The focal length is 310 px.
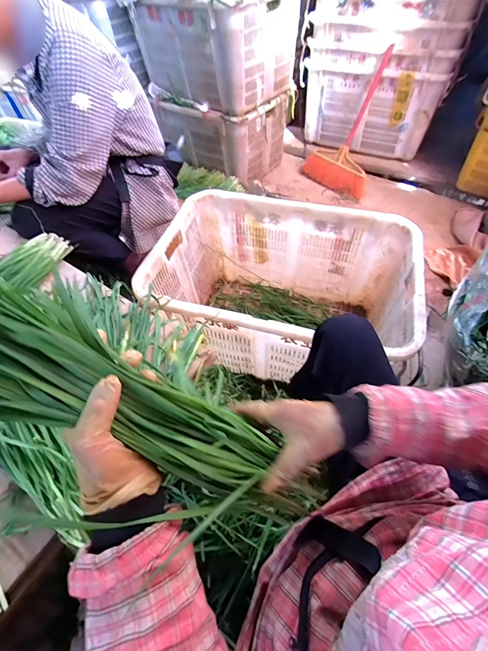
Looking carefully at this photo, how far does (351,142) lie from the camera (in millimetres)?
1543

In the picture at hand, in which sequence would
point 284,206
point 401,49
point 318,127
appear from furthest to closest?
point 318,127 > point 401,49 > point 284,206

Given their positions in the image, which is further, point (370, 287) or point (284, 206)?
point (370, 287)

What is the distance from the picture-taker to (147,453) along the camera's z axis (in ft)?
0.912

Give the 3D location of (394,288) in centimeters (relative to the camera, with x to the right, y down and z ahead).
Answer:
(42.4, -10.5, 86.7)

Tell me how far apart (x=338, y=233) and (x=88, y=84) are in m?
0.739

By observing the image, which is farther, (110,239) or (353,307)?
(353,307)

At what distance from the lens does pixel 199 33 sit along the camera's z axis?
1098 mm

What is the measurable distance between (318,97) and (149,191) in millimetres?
1107

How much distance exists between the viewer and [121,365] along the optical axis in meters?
0.275

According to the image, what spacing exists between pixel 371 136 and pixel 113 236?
1315 millimetres

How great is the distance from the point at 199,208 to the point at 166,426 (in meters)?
0.817

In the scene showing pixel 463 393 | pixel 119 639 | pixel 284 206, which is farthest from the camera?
pixel 284 206

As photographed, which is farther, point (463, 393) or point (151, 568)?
point (463, 393)

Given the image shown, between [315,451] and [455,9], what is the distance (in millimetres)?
1646

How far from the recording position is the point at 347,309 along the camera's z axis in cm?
108.3

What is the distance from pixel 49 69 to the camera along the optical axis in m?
0.676

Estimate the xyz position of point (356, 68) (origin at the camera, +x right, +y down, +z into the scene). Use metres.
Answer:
(0.489, -1.119, 1.340)

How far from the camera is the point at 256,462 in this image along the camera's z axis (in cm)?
33.0

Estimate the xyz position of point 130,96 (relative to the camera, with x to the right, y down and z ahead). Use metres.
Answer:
(-0.304, -0.615, 0.827)

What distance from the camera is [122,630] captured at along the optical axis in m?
0.229

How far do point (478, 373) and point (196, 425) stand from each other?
0.563m

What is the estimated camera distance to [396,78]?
1.270m
